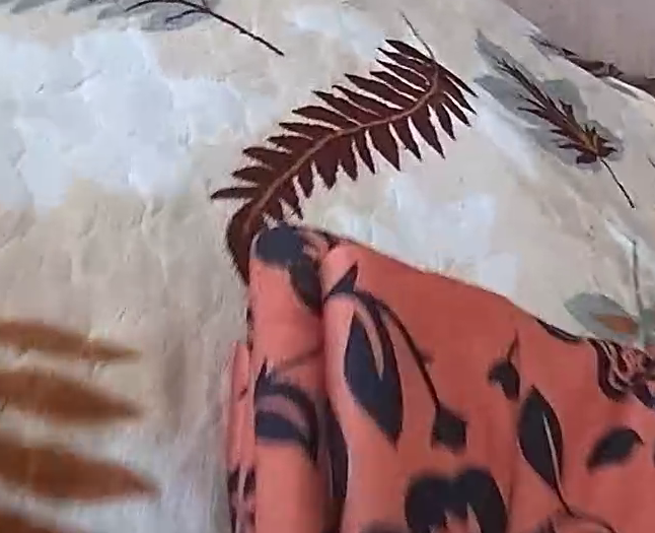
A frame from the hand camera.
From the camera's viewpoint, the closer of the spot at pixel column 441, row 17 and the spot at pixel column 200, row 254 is the spot at pixel column 200, row 254.
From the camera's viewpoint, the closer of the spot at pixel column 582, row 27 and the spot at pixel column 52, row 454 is the spot at pixel column 52, row 454.
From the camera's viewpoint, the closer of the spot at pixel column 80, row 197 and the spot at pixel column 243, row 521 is the spot at pixel column 243, row 521.
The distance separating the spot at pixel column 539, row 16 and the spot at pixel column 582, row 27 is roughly 4.3 cm.
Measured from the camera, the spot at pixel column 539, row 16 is 54.0 cm away.
